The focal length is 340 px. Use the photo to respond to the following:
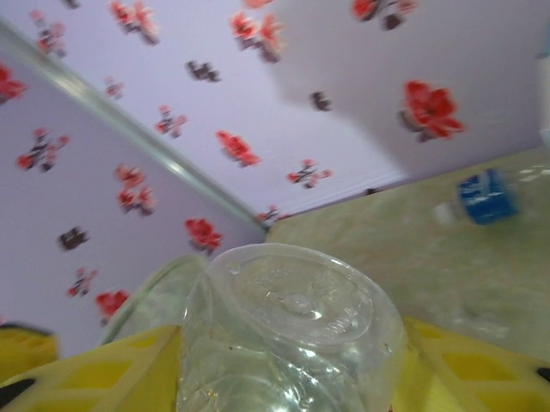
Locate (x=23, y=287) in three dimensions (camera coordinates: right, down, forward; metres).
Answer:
(-0.515, 0.165, 0.671)

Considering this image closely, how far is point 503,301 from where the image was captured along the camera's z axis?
1.216 feet

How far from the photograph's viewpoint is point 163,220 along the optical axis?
866mm

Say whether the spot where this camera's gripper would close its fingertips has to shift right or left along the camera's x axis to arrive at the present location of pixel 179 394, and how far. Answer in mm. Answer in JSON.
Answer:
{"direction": "left", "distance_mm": 27}

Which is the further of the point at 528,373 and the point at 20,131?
the point at 20,131

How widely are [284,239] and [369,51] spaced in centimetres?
50.2

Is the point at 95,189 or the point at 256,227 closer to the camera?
the point at 95,189

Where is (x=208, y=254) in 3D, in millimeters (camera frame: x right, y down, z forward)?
(-189, 131, 917)

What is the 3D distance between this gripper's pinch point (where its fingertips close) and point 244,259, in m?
0.02

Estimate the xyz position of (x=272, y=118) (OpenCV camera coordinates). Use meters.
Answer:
(-0.009, -0.173, 0.652)

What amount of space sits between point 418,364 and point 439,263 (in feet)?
1.45

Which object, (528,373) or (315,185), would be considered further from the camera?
(315,185)

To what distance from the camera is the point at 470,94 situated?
18.17 inches

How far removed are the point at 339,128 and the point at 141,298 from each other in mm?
426

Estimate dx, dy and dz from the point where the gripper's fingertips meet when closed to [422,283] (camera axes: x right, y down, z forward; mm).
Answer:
(201, 71, 373)

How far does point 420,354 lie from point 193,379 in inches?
2.22

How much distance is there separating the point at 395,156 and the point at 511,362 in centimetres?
57.6

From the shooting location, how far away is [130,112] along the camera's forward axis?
820 mm

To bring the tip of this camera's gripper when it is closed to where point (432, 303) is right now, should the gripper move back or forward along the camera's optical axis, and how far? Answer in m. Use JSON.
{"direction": "forward", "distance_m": 0.343}

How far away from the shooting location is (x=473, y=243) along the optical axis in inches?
17.46

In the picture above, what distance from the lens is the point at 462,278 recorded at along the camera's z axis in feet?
1.39

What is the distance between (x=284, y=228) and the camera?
2.913 feet

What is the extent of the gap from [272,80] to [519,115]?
375 millimetres

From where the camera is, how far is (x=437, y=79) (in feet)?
1.52

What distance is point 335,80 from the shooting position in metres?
0.53

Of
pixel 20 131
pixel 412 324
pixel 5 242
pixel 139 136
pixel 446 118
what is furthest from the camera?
pixel 139 136

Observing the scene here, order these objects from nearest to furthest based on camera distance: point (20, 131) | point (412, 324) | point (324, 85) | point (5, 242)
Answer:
1. point (412, 324)
2. point (324, 85)
3. point (5, 242)
4. point (20, 131)
